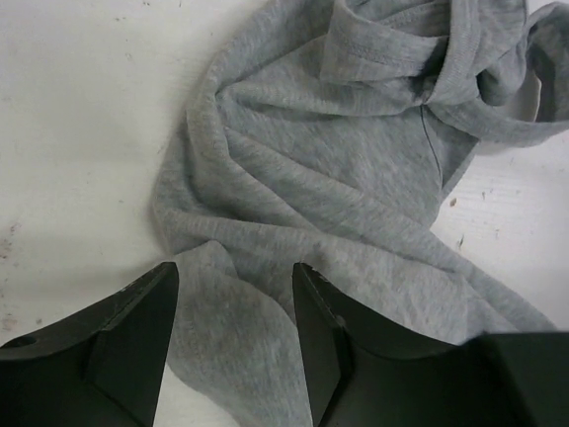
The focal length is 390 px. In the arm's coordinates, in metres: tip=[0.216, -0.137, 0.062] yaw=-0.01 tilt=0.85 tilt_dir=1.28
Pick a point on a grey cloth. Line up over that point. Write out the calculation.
Grey cloth: pixel (335, 122)
Where the gripper would land: (214, 259)
Error right in the picture ≈ 0.067 m
Error up in the picture ≈ 0.069 m
Picture right, in the arm's axes = (cos(yaw), sin(yaw)) = (cos(-0.01), sin(-0.01)) = (1.000, -0.010)
Picture up, in the arm's axes = (-sin(yaw), cos(yaw)) = (0.010, 1.000)
Move = error right * picture right + error up * picture up = 0.067 * (1.000, -0.010) + 0.069 * (0.010, 1.000) = (0.068, 0.068) m
Target = tip + move = (0.216, -0.137) + (0.068, 0.068) = (0.284, -0.069) m
Distance to move = sqrt(0.068^2 + 0.068^2) = 0.096 m
Already lined up (within 0.02 m)? 0.096 >= 0.02, so no
